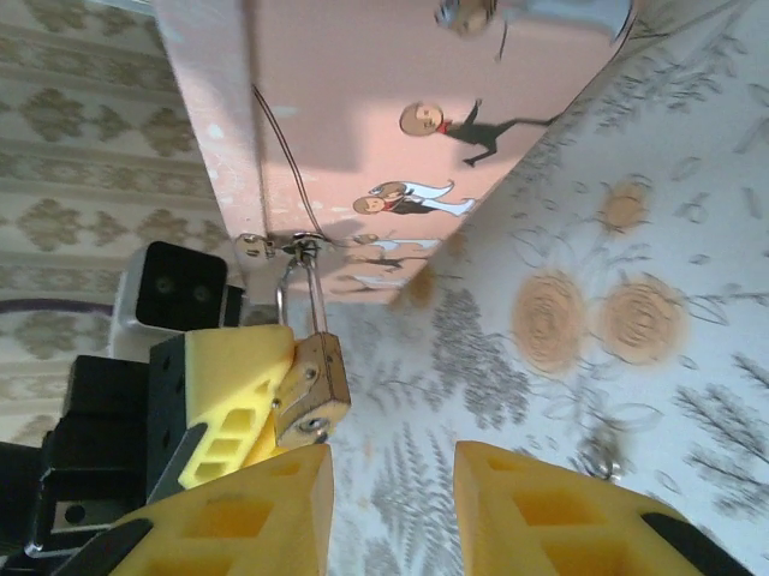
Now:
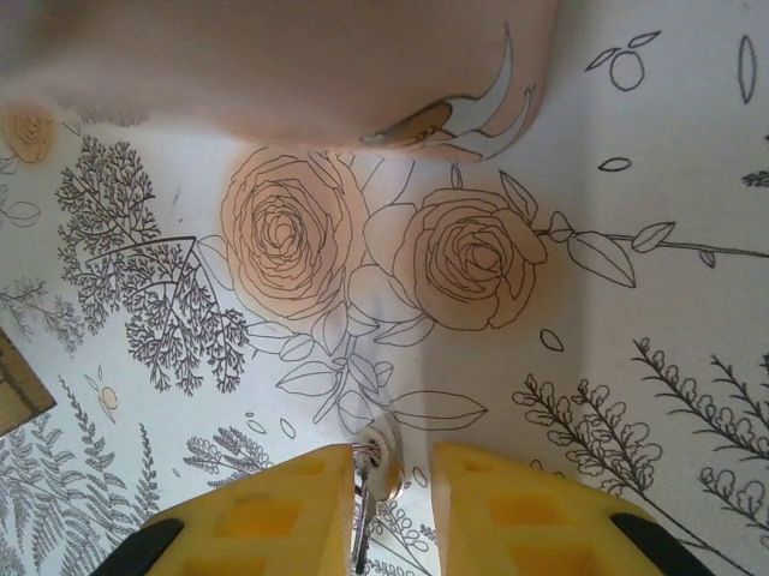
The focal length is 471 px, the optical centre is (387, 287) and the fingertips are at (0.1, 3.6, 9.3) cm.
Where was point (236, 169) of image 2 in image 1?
[518, 294]
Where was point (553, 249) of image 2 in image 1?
[678, 309]
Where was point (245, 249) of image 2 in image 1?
[525, 336]
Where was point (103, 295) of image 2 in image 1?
[453, 375]
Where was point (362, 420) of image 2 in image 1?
[593, 430]
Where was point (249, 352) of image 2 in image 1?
[529, 396]
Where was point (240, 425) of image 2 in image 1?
[526, 445]
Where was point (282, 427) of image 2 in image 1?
[550, 443]
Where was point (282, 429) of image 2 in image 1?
[550, 443]
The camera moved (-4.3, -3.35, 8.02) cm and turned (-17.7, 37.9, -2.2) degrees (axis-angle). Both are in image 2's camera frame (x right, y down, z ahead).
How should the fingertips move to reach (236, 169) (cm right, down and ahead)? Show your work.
In image 1: (518, 294)
Lens distortion: small
With the camera's turn undone = (518, 294) rotated by (17.7, -37.9, 2.2) degrees = (192, 134)
Disparity in x = 192 - 236 = -44 px
Pixels from centre = 192 - 387 = -195 px
Depth = (focal length × move right - pixels from centre × move ahead) / disparity = (471 × (-4.3) - (-195) × 8.02) / (-44) = (-2025.3 - (-1563.9)) / (-44) = -461.4 / (-44) = 10.5 cm
Right of the camera = (x - centre x) × depth / focal length = (236 - 387) × 10.5 / 471 = -3.4 cm
Down from the camera = (y - centre y) × depth / focal length = (169 - 287) × 10.5 / 471 = -2.6 cm
From the fingertips = (right, down, depth) - fingertips = (-3.4, -2.6, 10.5) - (0.1, 3.6, 9.3) = (-3.5, -6.2, 1.2) cm
Would closing now pinch that exact spot? no
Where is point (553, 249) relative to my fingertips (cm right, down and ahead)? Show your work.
In image 1: (678, 309)
Lens distortion: small
With the camera's turn undone = (678, 309) rotated by (17.7, -37.9, 2.2) degrees = (339, 167)
Disparity in x = 339 - 553 = -214 px
Pixels from centre = 339 - 387 = -48 px
Depth = (focal length × move right - pixels from centre × move ahead) / disparity = (471 × (-4.3) - (-48) × 8.02) / (-214) = (-2025.3 - (-384.96)) / (-214) = -1640.34 / (-214) = 7.7 cm
Right of the camera = (x - centre x) × depth / focal length = (553 - 387) × 7.7 / 471 = 2.7 cm
Down from the camera = (y - centre y) × depth / focal length = (249 - 287) × 7.7 / 471 = -0.6 cm
From the fingertips = (right, down, depth) - fingertips = (2.7, -0.6, 7.7) - (0.1, 3.6, 9.3) = (2.6, -4.2, -1.6) cm
Would closing now pinch that exact spot? no
